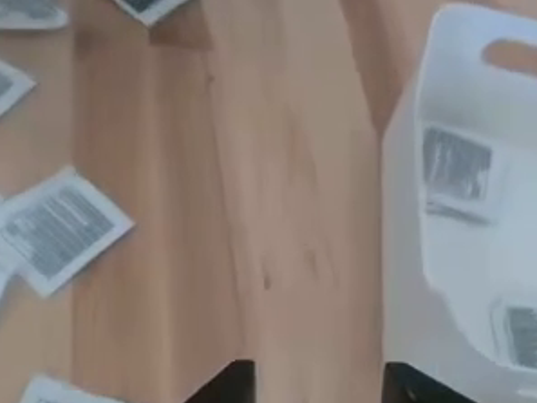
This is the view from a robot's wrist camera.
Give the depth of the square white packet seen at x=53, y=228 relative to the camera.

28.1 cm.

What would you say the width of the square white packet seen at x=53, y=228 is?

5.4 cm.

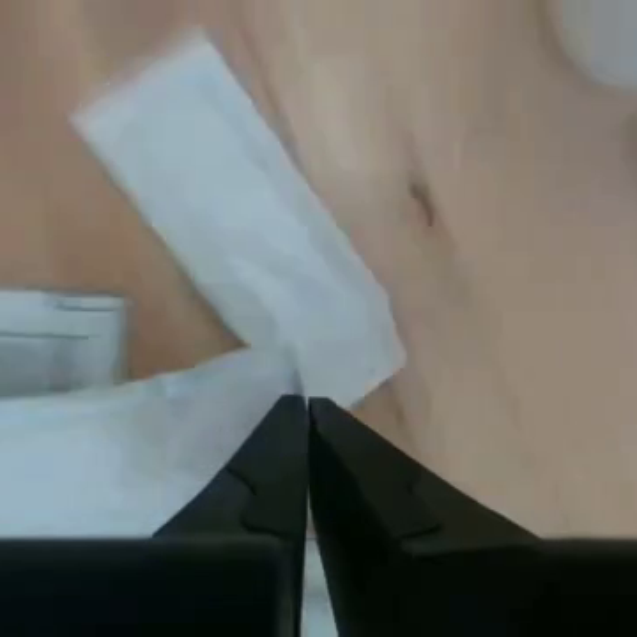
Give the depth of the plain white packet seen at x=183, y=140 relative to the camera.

13.2 cm.

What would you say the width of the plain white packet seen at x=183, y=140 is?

3.4 cm.

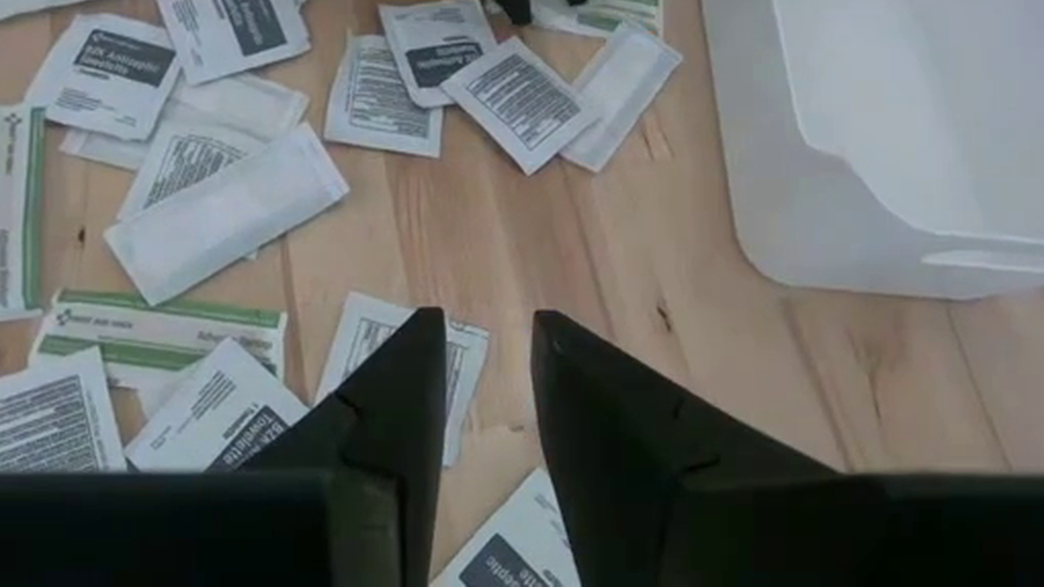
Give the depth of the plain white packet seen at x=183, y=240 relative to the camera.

25.0 cm.

